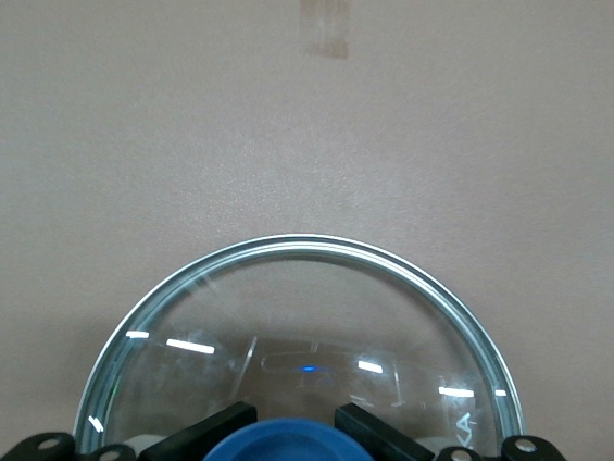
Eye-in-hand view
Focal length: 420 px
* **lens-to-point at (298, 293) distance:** 7.1 inches
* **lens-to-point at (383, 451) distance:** 4.3 inches
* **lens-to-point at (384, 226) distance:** 7.2 inches
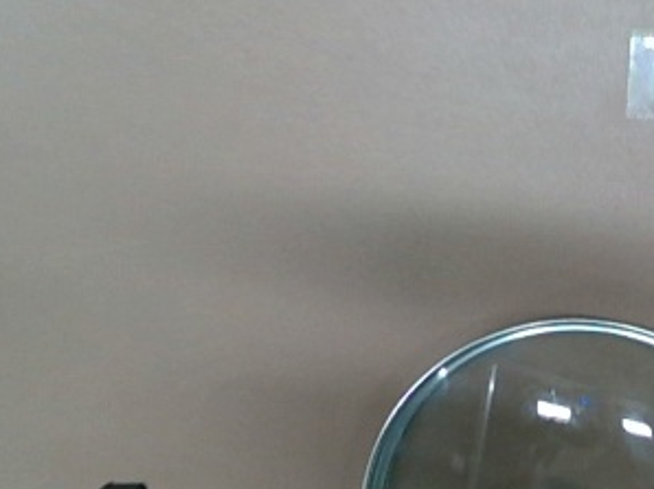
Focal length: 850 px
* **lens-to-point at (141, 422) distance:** 14.7 inches
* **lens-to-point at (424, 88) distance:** 12.6 inches
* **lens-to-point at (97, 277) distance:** 14.5 inches
